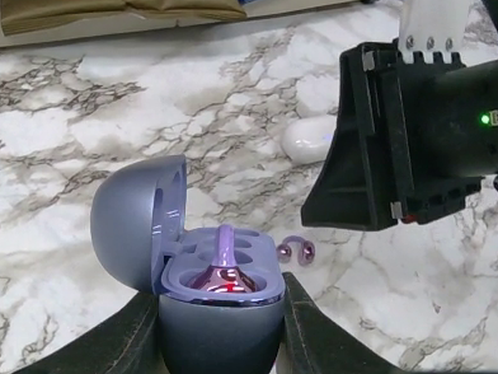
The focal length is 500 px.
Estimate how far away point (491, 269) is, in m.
0.440
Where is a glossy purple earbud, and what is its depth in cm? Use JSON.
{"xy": [224, 277], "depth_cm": 10.9}
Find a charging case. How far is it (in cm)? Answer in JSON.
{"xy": [217, 339], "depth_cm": 9.4}
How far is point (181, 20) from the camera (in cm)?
44.4
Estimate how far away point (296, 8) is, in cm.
51.1
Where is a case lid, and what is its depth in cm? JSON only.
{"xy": [139, 205], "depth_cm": 11.1}
